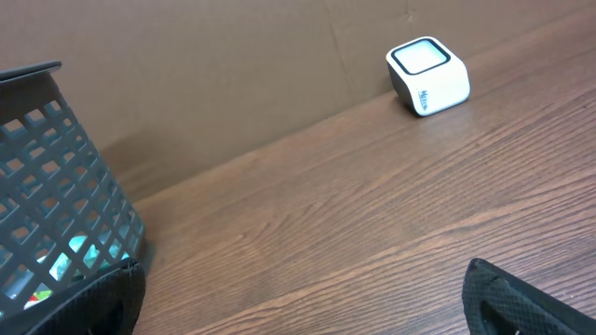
<question>Sideways distance, fingertips to the grey basket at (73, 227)? A rough figure will do. Reply in plain English.</question>
<answer>Roughly 218 millimetres to the left.</answer>
<question>how far forward along the tool axis is the grey basket relative to the finger tips
A rough figure will do. Reply in plain English.</question>
<answer>Roughly 163 millimetres ahead of the tips.</answer>
